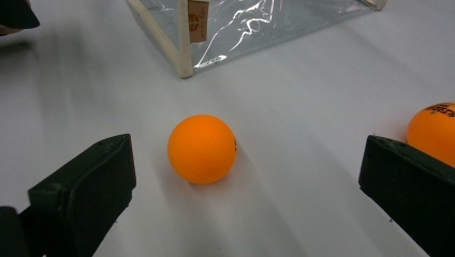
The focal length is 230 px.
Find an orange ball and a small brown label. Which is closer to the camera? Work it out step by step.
Orange ball: pixel (201, 144), depth: about 12.0 cm
Small brown label: pixel (201, 15), depth: about 18.2 cm
Depths: 12.0 < 18.2
Closer: orange ball
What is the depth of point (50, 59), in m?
0.21
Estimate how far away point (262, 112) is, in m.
0.18
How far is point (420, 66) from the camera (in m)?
0.21
